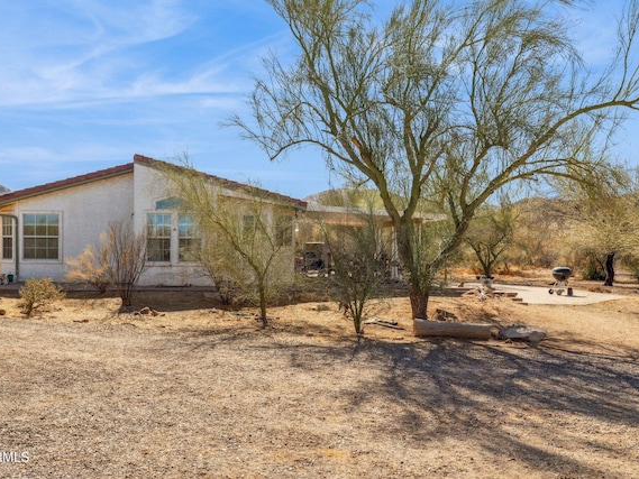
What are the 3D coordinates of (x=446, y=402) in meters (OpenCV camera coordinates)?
(1.38, 1.77, 6.75)

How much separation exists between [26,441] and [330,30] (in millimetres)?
9338

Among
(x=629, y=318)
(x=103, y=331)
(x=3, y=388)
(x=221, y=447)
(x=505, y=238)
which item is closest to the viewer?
(x=221, y=447)

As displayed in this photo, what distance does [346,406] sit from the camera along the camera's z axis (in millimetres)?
6291

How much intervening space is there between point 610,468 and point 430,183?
29.9 ft

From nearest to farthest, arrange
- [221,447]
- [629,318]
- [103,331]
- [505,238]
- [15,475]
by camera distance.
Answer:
[15,475]
[221,447]
[103,331]
[629,318]
[505,238]

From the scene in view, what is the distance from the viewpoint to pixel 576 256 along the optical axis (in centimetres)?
3320

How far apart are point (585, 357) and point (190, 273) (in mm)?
11174

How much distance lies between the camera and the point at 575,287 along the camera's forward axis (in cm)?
2542

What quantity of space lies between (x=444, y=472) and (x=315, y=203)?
1351 cm

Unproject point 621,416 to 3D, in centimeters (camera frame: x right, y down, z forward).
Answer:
(320, 188, 664)

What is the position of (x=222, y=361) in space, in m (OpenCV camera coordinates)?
(-1.33, 1.68, 8.49)

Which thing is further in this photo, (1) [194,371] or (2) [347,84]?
(2) [347,84]

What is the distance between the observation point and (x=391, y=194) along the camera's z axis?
1333 centimetres

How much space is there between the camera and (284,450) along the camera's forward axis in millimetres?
4808

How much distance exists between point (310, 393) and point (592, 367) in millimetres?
5193

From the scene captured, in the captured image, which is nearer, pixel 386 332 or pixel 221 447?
pixel 221 447

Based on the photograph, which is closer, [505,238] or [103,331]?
[103,331]

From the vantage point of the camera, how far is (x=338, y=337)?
37.4 feet

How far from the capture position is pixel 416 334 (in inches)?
464

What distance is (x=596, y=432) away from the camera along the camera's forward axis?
5.85 m

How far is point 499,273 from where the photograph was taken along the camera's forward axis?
113 ft

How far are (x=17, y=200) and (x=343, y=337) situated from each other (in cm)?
1278
